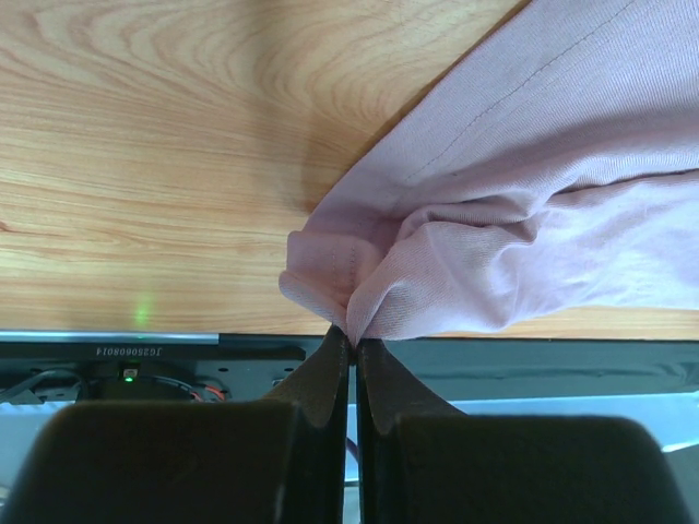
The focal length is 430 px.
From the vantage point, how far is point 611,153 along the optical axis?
0.142 meters

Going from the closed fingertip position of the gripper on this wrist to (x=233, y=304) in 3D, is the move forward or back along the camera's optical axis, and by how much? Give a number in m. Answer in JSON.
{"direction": "forward", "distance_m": 0.073}

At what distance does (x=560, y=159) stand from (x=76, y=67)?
0.148 metres

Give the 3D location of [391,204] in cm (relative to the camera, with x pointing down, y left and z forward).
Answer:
(-2.2, -1.3, 15.8)

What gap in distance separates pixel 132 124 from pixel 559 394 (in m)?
0.425

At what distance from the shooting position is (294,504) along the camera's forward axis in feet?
0.115

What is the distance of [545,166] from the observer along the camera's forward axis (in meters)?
0.144

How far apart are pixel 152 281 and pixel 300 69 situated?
0.419 feet

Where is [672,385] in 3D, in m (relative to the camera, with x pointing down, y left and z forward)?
(0.122, -0.320, 0.427)

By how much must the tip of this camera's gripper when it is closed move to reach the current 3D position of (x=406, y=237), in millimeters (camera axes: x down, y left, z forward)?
(-31, -19, 8)

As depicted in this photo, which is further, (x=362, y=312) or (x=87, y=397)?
(x=87, y=397)

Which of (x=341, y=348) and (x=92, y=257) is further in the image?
(x=92, y=257)

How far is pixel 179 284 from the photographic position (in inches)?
7.91

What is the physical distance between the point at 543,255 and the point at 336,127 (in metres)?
0.108

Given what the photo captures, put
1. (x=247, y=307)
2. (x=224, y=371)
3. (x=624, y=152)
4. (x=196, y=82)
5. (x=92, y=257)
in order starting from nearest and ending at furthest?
(x=196, y=82), (x=624, y=152), (x=92, y=257), (x=247, y=307), (x=224, y=371)

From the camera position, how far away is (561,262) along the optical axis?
19.2cm

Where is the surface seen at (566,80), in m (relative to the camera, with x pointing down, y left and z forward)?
(-0.055, -0.062, 0.126)

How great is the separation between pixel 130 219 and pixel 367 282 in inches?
3.79

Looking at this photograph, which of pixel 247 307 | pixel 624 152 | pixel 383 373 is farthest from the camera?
pixel 247 307

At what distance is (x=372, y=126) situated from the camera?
0.137 meters

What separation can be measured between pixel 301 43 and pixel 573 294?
178 millimetres

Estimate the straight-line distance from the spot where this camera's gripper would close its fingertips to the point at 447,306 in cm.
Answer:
3.3

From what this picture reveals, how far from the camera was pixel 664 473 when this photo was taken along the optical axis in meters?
0.031

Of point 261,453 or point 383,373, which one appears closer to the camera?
point 261,453

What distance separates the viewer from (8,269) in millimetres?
180

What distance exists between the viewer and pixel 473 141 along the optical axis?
140 mm

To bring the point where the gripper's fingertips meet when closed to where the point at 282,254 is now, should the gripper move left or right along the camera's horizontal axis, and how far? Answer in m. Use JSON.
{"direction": "left", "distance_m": 0.032}
